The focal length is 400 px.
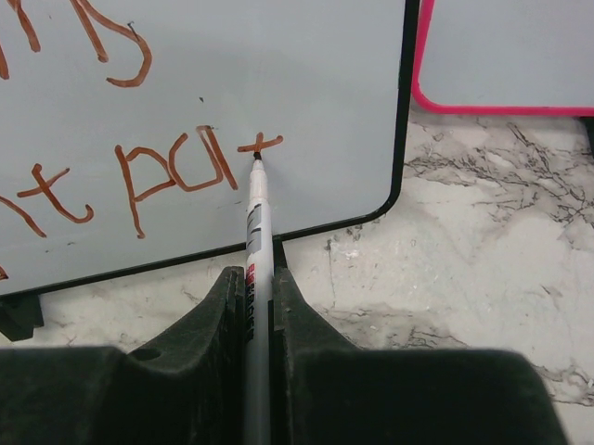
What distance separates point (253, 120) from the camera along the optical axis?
0.581 ft

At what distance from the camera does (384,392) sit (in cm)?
3.3

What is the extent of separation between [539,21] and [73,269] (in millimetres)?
293

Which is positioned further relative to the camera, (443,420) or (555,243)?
(555,243)

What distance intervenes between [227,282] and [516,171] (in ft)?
0.773

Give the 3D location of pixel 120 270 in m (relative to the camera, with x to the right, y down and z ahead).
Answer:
(-0.101, 0.027, 0.224)

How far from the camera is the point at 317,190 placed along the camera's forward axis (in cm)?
21.4

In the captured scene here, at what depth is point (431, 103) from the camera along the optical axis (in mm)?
257

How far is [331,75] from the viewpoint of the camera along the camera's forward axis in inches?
6.72

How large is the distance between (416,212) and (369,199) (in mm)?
57

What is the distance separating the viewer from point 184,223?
0.688ft

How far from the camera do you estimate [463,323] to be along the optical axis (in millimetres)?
260

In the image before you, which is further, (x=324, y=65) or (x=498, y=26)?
(x=498, y=26)

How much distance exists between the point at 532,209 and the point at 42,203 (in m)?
0.292

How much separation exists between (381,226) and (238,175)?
0.112m

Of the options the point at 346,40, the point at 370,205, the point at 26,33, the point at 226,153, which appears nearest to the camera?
the point at 26,33

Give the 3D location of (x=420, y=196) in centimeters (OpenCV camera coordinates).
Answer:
(8.2, -1.8, 27.1)

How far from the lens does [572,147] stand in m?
0.284

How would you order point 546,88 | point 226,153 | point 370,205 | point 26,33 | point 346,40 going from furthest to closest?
1. point 546,88
2. point 370,205
3. point 226,153
4. point 346,40
5. point 26,33

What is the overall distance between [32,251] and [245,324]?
15.3 cm

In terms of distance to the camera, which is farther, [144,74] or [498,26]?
[498,26]

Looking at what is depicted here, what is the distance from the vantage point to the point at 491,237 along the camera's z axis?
270 millimetres

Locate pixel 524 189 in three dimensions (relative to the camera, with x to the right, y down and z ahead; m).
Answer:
(0.153, -0.022, 0.277)
